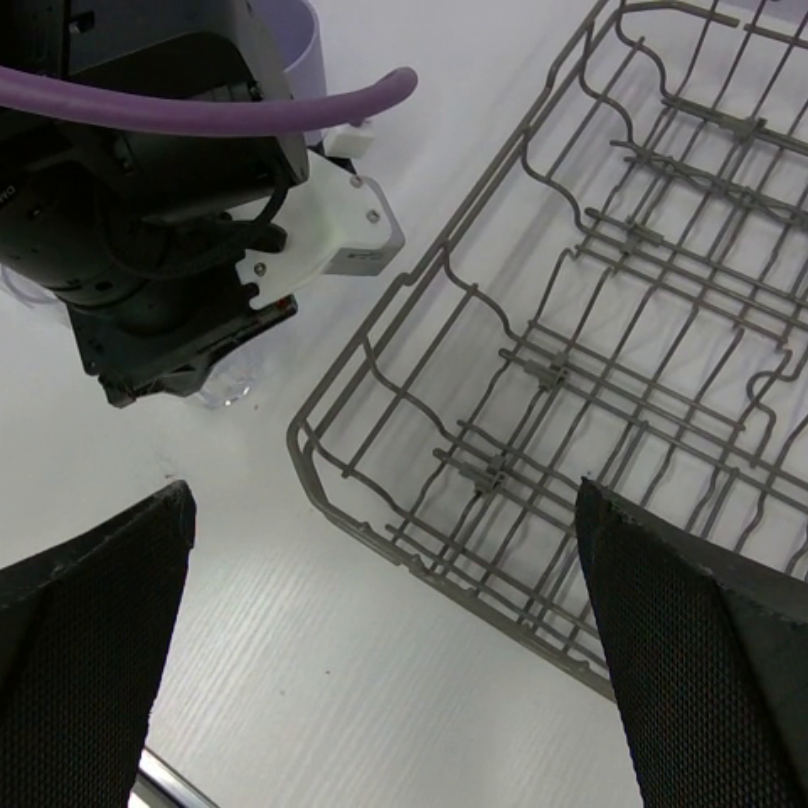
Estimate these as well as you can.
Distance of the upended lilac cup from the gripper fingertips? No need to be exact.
0.40 m
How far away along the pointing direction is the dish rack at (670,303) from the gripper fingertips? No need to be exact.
0.26 m
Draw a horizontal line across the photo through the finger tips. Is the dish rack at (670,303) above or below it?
above
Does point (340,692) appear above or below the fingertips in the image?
below
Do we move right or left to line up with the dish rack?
right
